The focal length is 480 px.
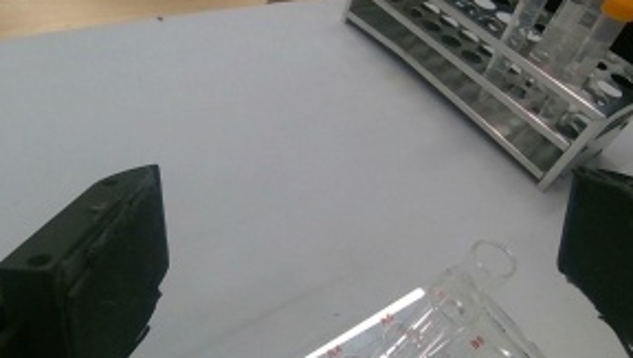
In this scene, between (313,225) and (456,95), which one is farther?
(456,95)

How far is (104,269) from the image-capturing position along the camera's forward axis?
0.074m

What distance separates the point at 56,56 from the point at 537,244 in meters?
0.353

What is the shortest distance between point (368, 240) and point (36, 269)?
9.16 inches

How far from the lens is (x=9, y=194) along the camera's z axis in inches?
9.75

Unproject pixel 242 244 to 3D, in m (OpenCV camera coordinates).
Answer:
(-0.040, 0.036, 0.261)

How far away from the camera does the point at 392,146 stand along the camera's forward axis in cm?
35.0

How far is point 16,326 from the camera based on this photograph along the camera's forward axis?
6.6cm

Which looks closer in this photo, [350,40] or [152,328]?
[152,328]

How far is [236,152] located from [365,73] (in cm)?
15.7

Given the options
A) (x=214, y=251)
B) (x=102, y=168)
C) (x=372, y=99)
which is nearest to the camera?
(x=214, y=251)

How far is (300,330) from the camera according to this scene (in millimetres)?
235

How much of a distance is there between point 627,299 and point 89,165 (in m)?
0.268

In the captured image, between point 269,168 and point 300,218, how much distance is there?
0.043 metres

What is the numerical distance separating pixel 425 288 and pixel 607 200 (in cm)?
19.4

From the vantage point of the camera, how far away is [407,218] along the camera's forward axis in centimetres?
30.4

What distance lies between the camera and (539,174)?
35.2cm

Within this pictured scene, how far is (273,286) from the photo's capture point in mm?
248

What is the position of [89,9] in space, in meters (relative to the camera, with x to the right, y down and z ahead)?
(-0.198, -0.147, 0.413)

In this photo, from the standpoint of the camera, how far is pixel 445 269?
284 millimetres

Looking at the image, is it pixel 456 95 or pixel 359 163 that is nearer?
pixel 359 163

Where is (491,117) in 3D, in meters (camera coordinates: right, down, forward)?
(0.137, -0.048, 0.375)

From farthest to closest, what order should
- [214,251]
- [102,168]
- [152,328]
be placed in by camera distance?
[102,168], [214,251], [152,328]
